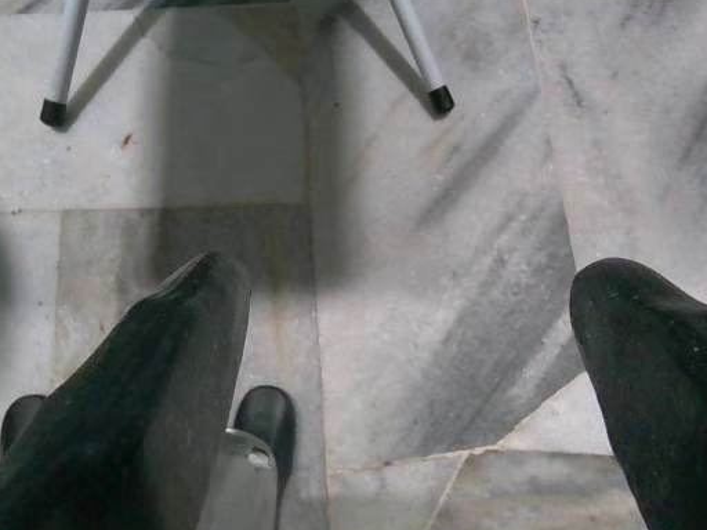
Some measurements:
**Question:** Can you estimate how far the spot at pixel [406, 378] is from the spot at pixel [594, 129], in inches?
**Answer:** 15.9 in

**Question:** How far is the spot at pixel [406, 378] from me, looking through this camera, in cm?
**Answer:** 64.4 cm

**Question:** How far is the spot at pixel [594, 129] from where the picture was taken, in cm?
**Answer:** 70.8 cm

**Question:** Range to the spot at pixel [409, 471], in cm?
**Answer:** 62.4 cm

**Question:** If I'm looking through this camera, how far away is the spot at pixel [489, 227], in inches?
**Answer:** 26.8 in

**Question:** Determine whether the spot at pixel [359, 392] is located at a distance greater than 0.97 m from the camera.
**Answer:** nope

